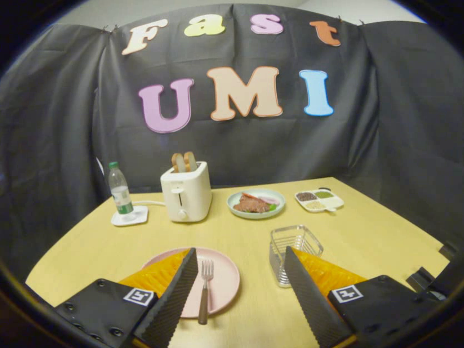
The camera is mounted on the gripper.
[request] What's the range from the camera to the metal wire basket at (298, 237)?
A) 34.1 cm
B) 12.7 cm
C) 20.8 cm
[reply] A
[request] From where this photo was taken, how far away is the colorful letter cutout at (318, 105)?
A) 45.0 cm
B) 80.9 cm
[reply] B
